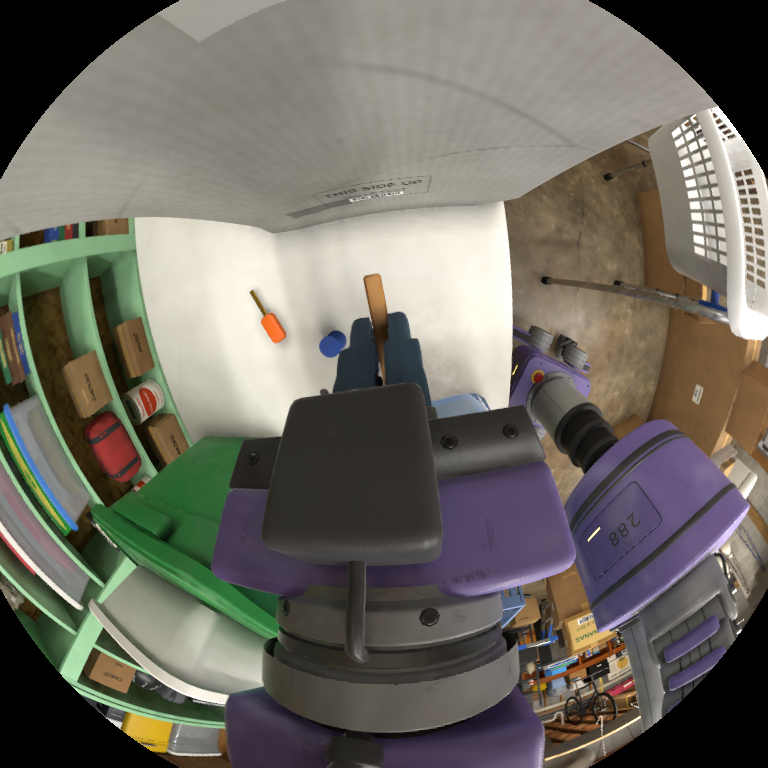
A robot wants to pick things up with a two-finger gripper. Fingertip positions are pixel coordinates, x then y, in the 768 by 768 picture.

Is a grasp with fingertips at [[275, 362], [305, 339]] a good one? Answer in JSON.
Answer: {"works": false, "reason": "misses"}

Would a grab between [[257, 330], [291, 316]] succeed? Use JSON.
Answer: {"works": true}

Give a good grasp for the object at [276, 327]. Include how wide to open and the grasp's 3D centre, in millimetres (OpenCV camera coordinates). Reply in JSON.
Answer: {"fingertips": [[258, 321], [277, 306]], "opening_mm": 46, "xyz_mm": [-189, -114, 389]}

